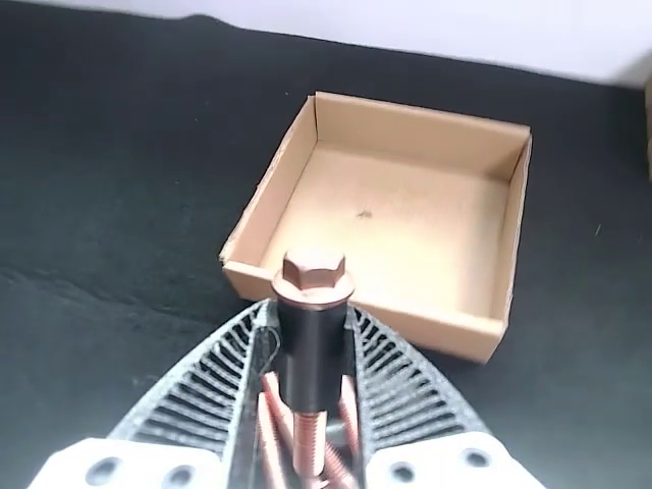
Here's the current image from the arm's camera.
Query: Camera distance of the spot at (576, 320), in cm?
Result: 25.8
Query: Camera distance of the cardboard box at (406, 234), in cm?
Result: 29.4
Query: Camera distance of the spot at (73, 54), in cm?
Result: 43.5
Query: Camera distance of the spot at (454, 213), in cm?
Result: 29.8
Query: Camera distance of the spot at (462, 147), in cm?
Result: 30.2
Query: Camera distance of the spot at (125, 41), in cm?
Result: 43.9
